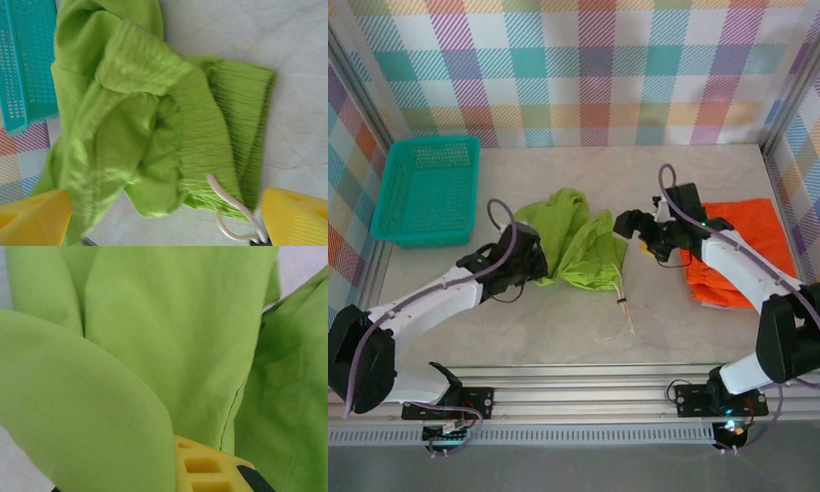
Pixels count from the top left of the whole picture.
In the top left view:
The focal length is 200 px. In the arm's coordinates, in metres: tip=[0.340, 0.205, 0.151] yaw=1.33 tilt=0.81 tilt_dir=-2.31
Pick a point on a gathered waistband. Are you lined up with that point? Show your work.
Gathered waistband: at (220, 128)
Spot straight below the gripper: (259, 149)
Error right in the image ≈ -0.024 m
Error up in the image ≈ 0.021 m
Image right, in the arm's axes = (cos(yaw), sin(yaw)) = (cos(1.33), sin(1.33)) = (0.238, 0.971)
Image up, in the arm's axes = (-sin(yaw), cos(yaw)) = (-0.971, 0.238)
Move = error right × image right + error up × image up = -0.024 × (0.238, 0.971) + 0.021 × (-0.971, 0.238) = (-0.026, -0.018) m
New position = tip + move = (0.340, 0.205) + (-0.026, -0.018) = (0.314, 0.187) m
Length of the move = √((-0.026)² + (-0.018)²) = 0.032 m
Lined up (within 0.02 m)? 0.032 ≥ 0.02, so no
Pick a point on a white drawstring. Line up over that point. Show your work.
White drawstring: at (234, 201)
Spot straight below the gripper: (259, 149)
Error right in the image ≈ -0.007 m
Error up in the image ≈ -0.040 m
Image right, in the arm's axes = (cos(yaw), sin(yaw)) = (cos(1.33), sin(1.33)) = (0.238, 0.971)
Image up, in the arm's axes = (-sin(yaw), cos(yaw)) = (-0.971, 0.238)
Move = error right × image right + error up × image up = -0.007 × (0.238, 0.971) + (-0.040) × (-0.971, 0.238) = (0.037, -0.016) m
New position = tip + move = (0.340, 0.205) + (0.037, -0.016) = (0.377, 0.189) m
Length of the move = √(0.037² + (-0.016)²) = 0.040 m
Lined up to begin with (within 0.02 m)? 0.040 ≥ 0.02, so no
